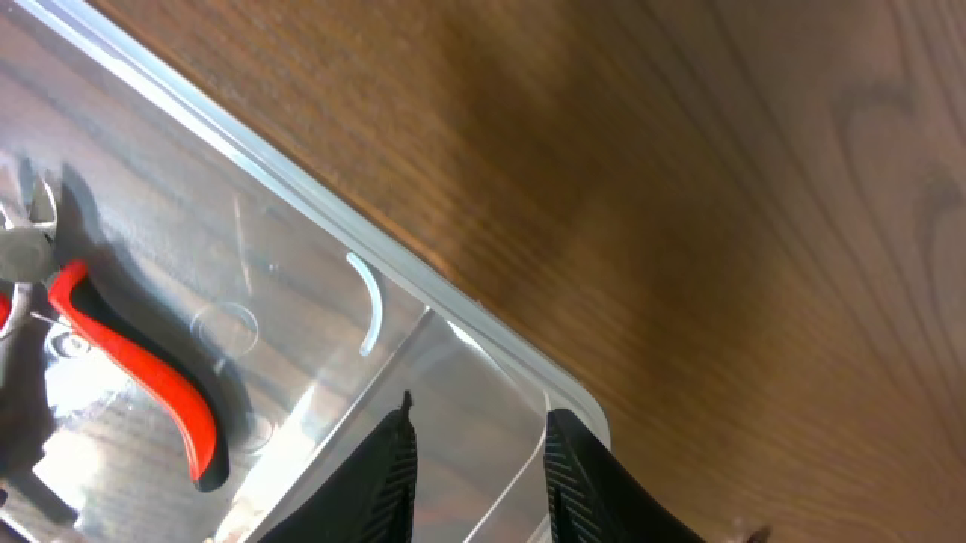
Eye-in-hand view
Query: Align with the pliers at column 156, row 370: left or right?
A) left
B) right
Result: A) left
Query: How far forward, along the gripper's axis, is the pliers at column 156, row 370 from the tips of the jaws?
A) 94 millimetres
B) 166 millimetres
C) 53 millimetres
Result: C) 53 millimetres
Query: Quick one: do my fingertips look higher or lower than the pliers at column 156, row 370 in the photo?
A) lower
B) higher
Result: A) lower
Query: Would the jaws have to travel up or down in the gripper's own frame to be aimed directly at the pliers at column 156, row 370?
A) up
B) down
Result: B) down
